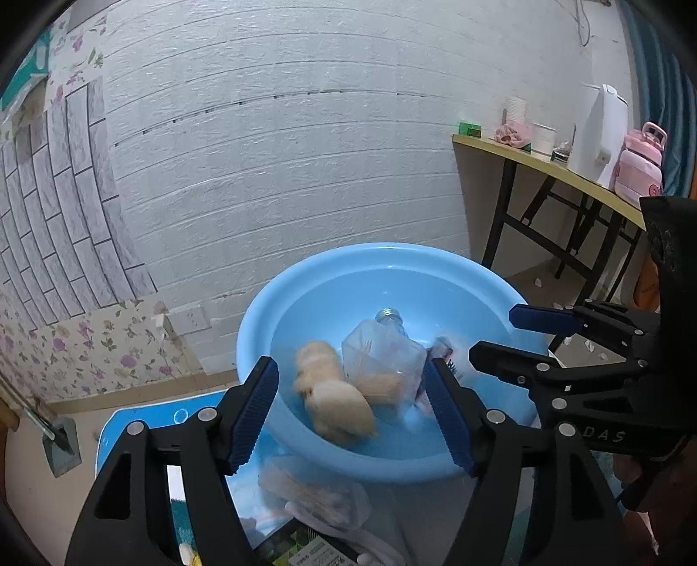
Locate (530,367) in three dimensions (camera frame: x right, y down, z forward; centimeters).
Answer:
(9.4, 3.9, 11.2)

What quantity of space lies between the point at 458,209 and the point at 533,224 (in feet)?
1.77

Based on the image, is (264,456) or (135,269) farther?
(135,269)

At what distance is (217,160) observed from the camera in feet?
1.55

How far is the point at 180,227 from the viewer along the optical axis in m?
0.52

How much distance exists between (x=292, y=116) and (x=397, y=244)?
0.41 metres

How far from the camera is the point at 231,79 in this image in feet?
1.24

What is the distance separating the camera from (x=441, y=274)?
286 millimetres

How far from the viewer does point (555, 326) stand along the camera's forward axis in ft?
0.48

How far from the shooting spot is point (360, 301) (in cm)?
30.6

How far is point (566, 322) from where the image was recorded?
13.9cm

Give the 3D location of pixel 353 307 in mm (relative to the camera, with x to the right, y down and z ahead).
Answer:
(4, 18, 304)

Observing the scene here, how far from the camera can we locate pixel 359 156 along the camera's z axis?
1.951 feet

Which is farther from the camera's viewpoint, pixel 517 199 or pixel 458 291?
pixel 517 199

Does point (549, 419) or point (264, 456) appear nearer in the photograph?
point (549, 419)

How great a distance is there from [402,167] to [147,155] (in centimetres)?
63.0

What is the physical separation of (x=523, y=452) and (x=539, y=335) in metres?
0.16
